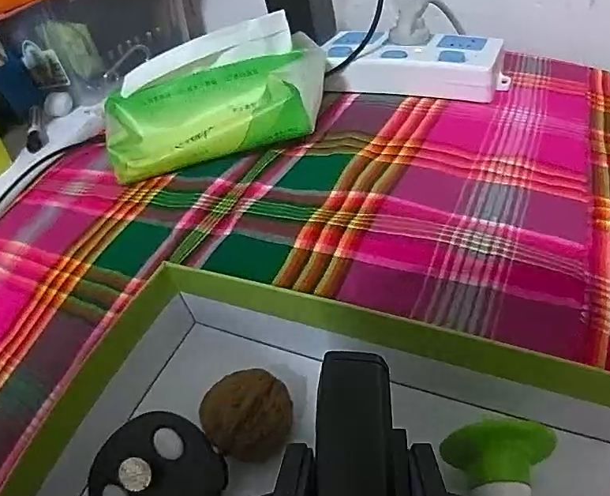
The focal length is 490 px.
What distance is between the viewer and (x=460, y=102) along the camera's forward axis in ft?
1.006

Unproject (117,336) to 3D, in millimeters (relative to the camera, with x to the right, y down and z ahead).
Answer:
(-67, 29, 161)

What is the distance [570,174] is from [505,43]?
0.743ft

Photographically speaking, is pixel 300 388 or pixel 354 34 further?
pixel 354 34

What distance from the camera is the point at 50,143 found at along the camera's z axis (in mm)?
427

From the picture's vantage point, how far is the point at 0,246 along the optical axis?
11.60 inches

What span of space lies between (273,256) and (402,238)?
5.7 cm

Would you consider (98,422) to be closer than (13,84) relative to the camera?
Yes

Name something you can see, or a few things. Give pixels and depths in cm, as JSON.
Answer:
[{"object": "walnut", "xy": [247, 413], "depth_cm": 13.9}, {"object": "black disc", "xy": [156, 475], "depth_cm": 12.8}, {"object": "tissue pack", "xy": [215, 111], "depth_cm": 28.4}, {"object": "plaid cloth", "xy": [476, 202], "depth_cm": 22.1}, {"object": "black flashlight", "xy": [353, 439], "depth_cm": 10.4}]

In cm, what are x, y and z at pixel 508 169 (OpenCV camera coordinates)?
(10.6, -4.5, 24.0)

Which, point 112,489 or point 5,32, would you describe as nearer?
point 112,489

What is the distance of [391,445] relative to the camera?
4.18 inches

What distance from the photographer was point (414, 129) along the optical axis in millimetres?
285

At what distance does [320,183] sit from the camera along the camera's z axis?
25.5 cm

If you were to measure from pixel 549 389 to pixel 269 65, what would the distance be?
0.799ft

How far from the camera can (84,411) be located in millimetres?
148

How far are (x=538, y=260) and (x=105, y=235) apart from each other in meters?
0.227

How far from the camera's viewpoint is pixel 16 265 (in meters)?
0.270
